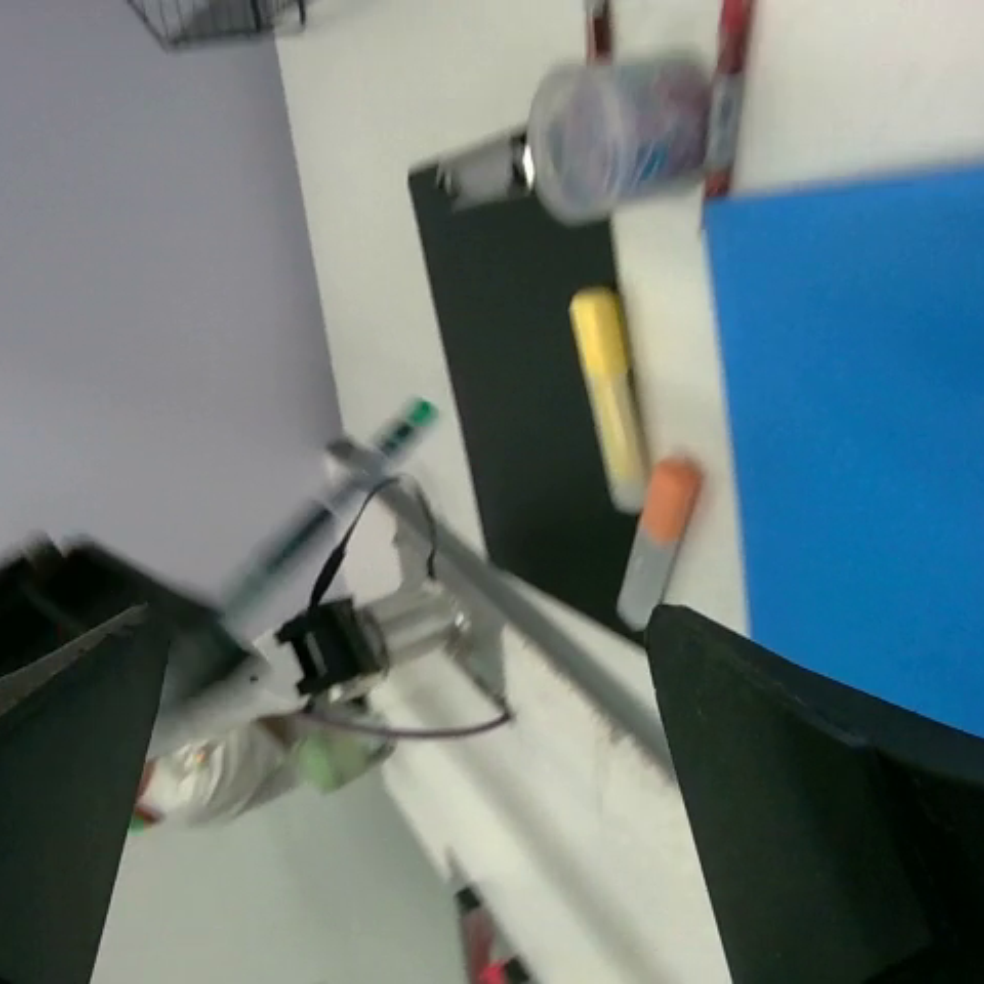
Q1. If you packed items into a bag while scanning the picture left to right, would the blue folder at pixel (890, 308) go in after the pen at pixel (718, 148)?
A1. yes

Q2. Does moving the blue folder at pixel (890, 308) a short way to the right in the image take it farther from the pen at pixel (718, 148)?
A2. yes

